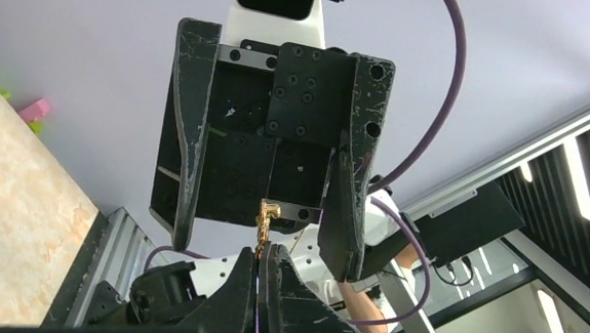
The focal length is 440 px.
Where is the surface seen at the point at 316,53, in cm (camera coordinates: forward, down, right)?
(23.6, -5.8, 1.1)

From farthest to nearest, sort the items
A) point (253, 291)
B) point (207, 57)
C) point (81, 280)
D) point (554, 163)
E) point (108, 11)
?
point (554, 163) → point (108, 11) → point (81, 280) → point (207, 57) → point (253, 291)

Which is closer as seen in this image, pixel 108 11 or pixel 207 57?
pixel 207 57

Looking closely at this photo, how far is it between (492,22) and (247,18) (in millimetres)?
680

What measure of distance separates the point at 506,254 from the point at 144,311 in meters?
4.887

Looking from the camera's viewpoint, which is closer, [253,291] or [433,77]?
[253,291]

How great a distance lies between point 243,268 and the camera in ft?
0.387

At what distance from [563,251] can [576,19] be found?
4291 mm

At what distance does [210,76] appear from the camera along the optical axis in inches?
8.39

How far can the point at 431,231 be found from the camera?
3.320 feet

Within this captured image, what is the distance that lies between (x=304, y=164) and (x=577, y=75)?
826 millimetres

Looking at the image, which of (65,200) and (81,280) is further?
(65,200)

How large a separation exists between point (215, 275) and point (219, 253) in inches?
15.12

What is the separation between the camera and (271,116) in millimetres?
234

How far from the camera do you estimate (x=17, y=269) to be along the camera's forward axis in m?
0.475

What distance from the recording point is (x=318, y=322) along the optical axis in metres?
0.084

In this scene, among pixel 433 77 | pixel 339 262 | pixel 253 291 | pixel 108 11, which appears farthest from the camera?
pixel 433 77

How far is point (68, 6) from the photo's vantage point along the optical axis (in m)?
0.677

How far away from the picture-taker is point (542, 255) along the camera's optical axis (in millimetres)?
4522

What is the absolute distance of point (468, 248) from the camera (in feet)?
3.241

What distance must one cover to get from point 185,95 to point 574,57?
2.847 ft

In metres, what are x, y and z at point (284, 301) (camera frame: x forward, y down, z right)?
(0.095, 0.029, -0.002)

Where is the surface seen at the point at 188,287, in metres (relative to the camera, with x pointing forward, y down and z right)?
(0.504, 0.142, -0.126)
